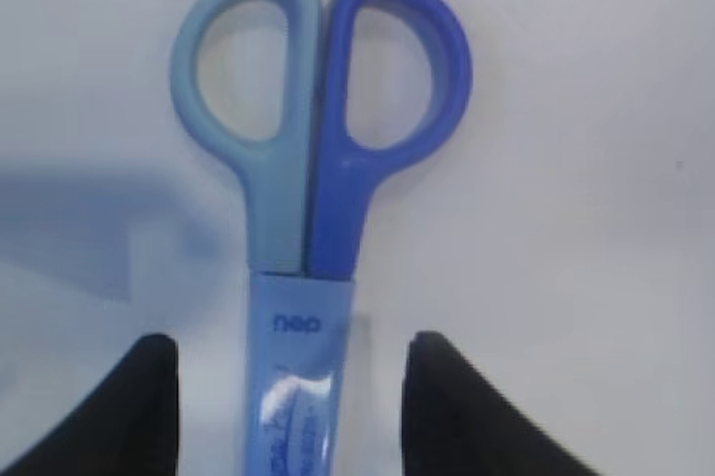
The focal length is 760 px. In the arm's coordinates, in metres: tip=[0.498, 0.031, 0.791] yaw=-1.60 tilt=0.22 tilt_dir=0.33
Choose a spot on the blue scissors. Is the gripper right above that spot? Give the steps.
Blue scissors: pixel (309, 179)
Spot straight below the gripper: (300, 356)
Offset right in the picture: about 0.001 m
Offset up in the picture: about 0.033 m
Picture right, in the arm's axes = (cos(yaw), sin(yaw)) = (cos(-1.60), sin(-1.60)) = (-0.029, -1.000)
Picture up, in the arm's axes = (-sin(yaw), cos(yaw)) = (1.000, -0.029)
Move = offset right * picture right + offset up * picture up = 0.001 * (-0.029, -1.000) + 0.033 * (1.000, -0.029) = (0.033, -0.002) m
Target = tip + move = (0.498, 0.031) + (0.033, -0.002) = (0.531, 0.029) m
Distance to move = sqrt(0.033^2 + (-0.002)^2) = 0.033 m
Lined up (within 0.02 m)? 0.033 >= 0.02, so no
